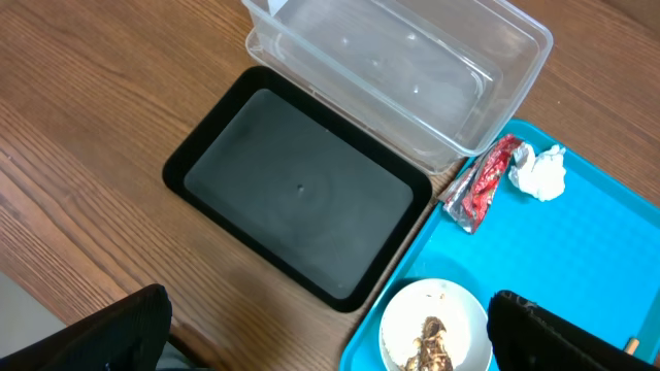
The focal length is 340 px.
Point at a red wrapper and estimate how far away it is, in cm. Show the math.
Pixel: (466, 197)
Endpoints: (453, 218), (521, 143)
Size in the image = sqrt((521 - 453)^2 + (218 - 143)^2) = 101 px
Real size ≈ 12.8 cm
Distance from the camera = focal length * real size / size in the image = 340 * 12.8 / 101 = 43.1 cm
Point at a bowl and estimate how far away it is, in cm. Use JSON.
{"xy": [431, 298], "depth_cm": 38.4}
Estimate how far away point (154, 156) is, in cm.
41.1
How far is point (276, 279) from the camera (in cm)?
39.0
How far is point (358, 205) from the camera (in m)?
0.414
